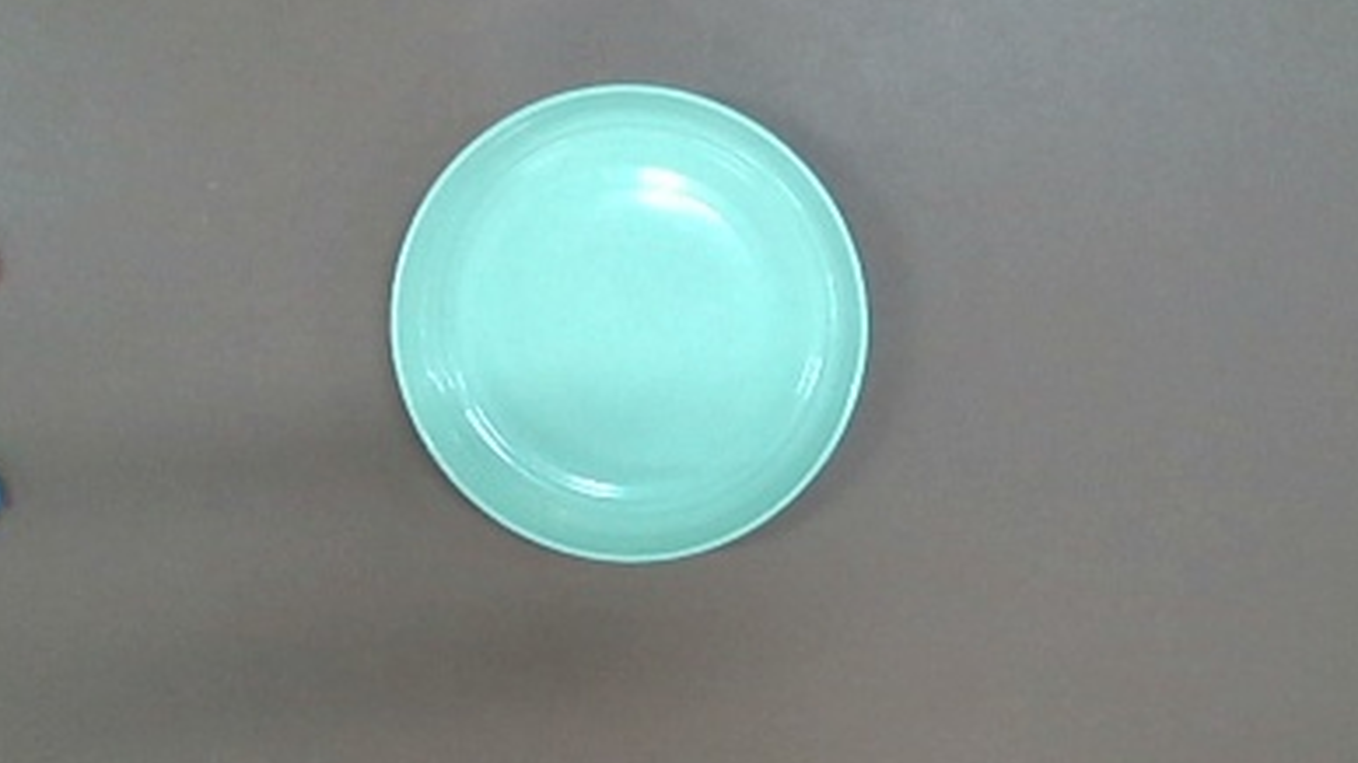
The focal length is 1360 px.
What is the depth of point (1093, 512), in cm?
60.1
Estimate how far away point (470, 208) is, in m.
0.568
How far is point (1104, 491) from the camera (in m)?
0.599
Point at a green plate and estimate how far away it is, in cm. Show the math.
Location: (631, 316)
Endpoints: (460, 155), (796, 492)
Size in the image = sqrt((796 - 460)^2 + (492 - 155)^2) = 476 px
True size: about 19.7 cm
Distance = focal length * true size / size in the image = 1360 * 19.7 / 476 = 56.3 cm
